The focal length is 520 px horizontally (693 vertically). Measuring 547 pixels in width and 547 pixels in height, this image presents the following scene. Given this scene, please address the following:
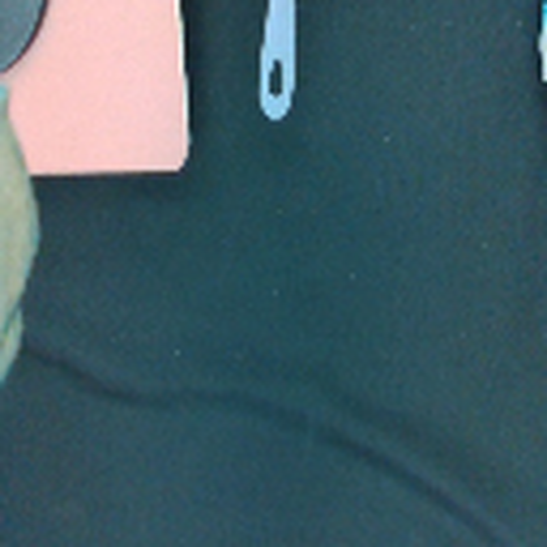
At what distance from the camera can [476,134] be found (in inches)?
12.20

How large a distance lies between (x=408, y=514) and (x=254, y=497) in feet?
0.378

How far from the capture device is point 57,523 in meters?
0.379

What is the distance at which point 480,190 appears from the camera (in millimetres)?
321

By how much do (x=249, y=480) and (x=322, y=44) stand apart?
0.228 meters

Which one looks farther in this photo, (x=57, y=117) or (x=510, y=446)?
(x=510, y=446)

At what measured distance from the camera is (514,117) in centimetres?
30.9

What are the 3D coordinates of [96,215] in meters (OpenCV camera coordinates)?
(-0.106, -0.028, 0.313)

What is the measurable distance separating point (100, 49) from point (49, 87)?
0.100ft

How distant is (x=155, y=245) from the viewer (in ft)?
1.053

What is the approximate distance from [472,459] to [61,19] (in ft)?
1.101

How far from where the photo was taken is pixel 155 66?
257 millimetres

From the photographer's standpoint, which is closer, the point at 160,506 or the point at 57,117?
the point at 57,117

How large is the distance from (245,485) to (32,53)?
24.8 centimetres

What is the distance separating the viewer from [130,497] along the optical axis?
376 millimetres

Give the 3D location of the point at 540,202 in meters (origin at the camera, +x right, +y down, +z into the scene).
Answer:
(0.166, -0.035, 0.327)

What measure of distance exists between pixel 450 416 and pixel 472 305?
0.210 feet

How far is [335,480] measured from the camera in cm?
38.0

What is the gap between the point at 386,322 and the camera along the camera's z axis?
0.345 m

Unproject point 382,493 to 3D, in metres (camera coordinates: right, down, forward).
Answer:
(0.080, 0.118, 0.384)
